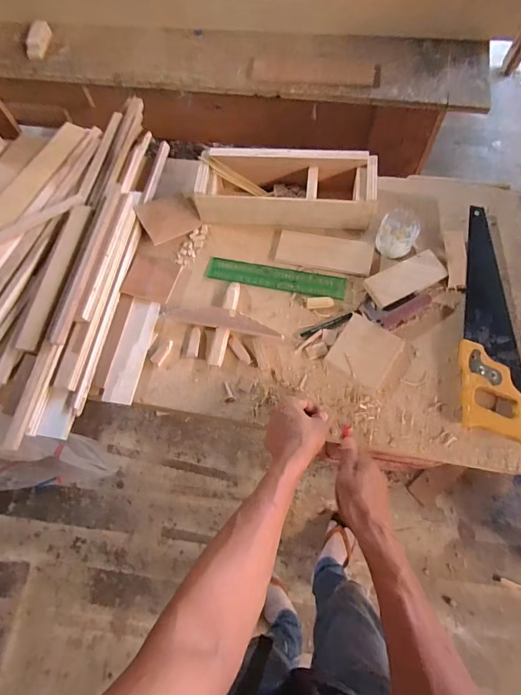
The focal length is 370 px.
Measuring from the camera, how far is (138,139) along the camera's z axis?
2.534ft

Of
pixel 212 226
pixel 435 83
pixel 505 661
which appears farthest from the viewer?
pixel 505 661

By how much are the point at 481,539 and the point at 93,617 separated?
1.26 metres

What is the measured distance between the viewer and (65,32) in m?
0.97

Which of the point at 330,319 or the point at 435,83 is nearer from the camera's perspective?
the point at 330,319

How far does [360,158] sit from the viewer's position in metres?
0.67

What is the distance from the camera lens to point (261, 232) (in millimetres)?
711

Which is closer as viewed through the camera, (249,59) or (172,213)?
(172,213)

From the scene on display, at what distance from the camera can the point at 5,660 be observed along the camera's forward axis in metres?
1.12

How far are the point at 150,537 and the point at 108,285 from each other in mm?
931

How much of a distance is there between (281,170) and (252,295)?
24.1 cm

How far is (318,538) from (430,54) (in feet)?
4.55

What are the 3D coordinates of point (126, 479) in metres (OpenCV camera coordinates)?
(-0.462, 0.455, 1.288)

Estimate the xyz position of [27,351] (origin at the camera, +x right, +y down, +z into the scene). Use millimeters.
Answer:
(-387, 6, 619)

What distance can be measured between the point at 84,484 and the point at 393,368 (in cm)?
113.5

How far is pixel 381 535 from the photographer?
421 millimetres

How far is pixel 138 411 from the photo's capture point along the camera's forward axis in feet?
4.42

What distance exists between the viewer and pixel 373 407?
59.2cm

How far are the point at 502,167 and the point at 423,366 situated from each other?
1739 millimetres

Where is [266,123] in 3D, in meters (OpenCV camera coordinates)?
(0.016, -0.628, 1.046)

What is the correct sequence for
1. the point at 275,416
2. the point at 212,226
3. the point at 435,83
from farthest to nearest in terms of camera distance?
1. the point at 435,83
2. the point at 212,226
3. the point at 275,416

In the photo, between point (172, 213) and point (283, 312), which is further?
point (172, 213)

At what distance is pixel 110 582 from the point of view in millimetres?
1185
